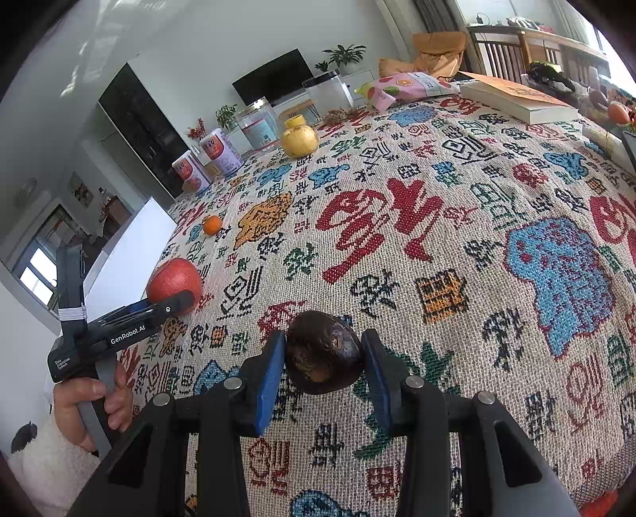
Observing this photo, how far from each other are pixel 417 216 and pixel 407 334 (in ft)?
0.339

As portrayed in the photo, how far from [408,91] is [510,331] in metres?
0.452

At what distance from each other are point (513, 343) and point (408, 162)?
0.210 metres

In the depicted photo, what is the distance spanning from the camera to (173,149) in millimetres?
2511

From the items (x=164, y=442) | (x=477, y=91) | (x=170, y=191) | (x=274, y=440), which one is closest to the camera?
(x=164, y=442)

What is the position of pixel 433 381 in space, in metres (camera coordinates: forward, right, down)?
(0.111, 0.059, 0.057)

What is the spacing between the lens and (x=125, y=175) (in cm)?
302.5

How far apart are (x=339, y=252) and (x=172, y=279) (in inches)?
6.73

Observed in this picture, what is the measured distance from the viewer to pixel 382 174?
0.243m

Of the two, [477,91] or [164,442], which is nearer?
[164,442]

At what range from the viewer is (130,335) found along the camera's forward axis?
14.4cm

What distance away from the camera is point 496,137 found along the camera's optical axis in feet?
0.673

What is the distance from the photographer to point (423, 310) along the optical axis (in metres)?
0.140

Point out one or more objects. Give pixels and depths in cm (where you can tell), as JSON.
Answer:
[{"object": "snack bag", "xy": [402, 87], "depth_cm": 34.8}, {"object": "dark brown fruit", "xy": [323, 354], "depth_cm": 10.0}, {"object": "book", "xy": [517, 99]}]

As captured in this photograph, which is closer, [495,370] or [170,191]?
[495,370]

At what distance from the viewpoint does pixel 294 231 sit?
25.2 cm

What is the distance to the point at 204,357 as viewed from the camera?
195 millimetres

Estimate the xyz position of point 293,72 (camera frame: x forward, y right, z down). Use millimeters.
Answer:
(2016, -306, -2204)
